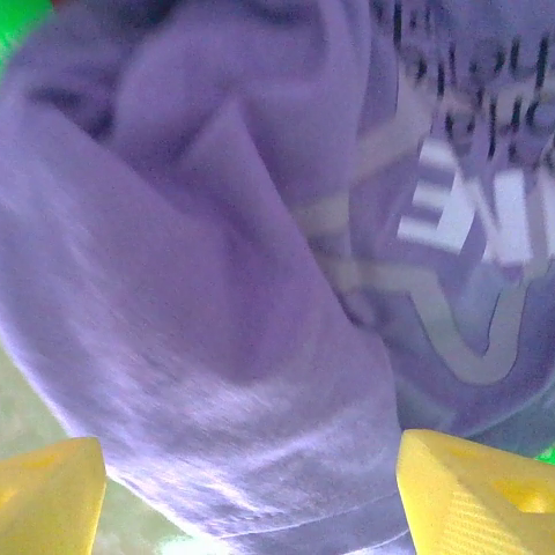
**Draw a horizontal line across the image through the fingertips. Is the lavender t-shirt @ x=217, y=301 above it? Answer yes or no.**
Yes.

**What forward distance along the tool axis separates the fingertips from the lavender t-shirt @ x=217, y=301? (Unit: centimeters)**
Approx. 3.2 centimeters.

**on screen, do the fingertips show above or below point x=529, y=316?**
Below.

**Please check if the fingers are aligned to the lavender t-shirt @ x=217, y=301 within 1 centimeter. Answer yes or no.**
No

